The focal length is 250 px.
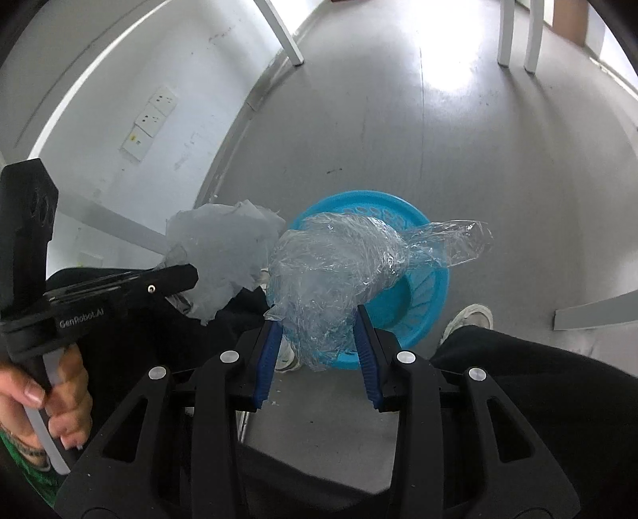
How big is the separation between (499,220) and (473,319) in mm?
282

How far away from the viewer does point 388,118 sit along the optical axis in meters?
0.714

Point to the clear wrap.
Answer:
[339,272]

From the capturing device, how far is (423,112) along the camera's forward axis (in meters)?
0.676

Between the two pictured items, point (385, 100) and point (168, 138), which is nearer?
point (168, 138)

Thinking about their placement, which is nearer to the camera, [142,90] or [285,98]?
[142,90]

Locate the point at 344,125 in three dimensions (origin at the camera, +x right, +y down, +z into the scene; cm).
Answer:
(9.5, -44.3, 76.5)

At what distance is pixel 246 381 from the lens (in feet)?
0.231

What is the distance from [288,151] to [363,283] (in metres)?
0.791

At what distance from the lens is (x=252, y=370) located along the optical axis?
76 millimetres

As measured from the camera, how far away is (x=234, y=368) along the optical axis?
2.86 inches

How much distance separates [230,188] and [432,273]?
0.765m

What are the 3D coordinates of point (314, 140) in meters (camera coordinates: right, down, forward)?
(-0.007, -0.391, 0.788)

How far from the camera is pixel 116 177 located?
492mm

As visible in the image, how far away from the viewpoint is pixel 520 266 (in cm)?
45.9

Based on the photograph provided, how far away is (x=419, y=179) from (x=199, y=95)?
0.807 m

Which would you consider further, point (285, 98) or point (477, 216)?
point (285, 98)

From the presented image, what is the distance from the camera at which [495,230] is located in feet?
1.668
